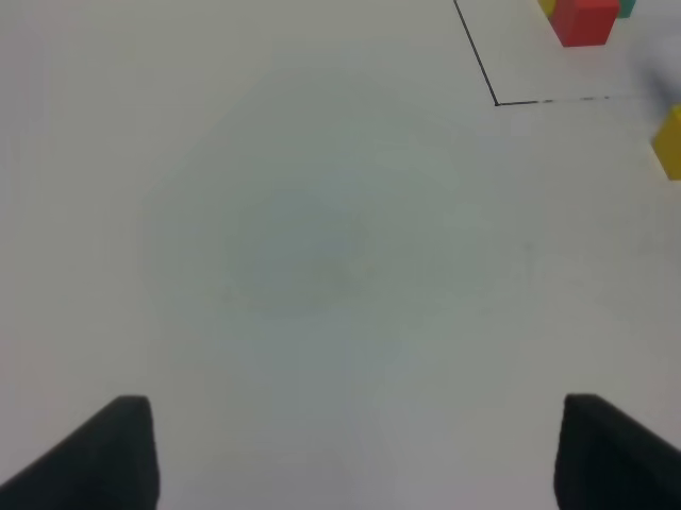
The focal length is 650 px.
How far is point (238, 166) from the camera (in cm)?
48.5
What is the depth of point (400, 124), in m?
0.518
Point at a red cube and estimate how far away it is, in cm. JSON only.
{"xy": [582, 21], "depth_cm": 57.6}
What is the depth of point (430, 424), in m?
0.366
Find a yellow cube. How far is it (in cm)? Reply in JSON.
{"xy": [667, 140], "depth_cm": 49.6}
